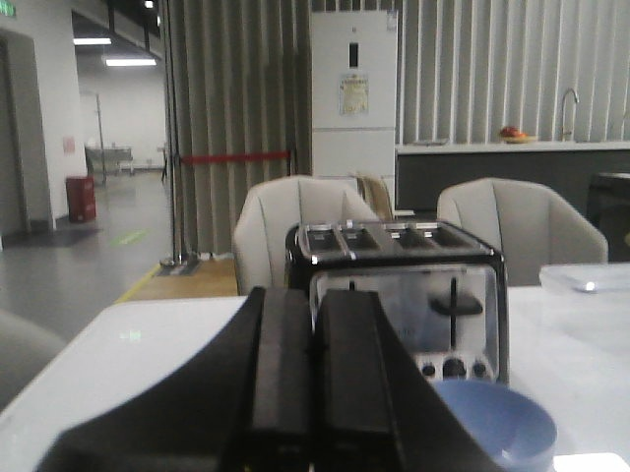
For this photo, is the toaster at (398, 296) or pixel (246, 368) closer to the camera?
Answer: Pixel (246, 368) is closest.
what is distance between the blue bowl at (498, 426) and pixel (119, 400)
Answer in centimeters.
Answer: It's about 43.0 cm.
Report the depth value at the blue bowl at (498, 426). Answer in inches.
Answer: The camera is 19.2 in from the blue bowl at (498, 426).
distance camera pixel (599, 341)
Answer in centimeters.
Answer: I'd estimate 72.6 cm.
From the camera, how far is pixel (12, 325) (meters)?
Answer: 0.695 m or so.
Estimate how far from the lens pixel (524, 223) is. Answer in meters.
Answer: Looks like 1.439 m.
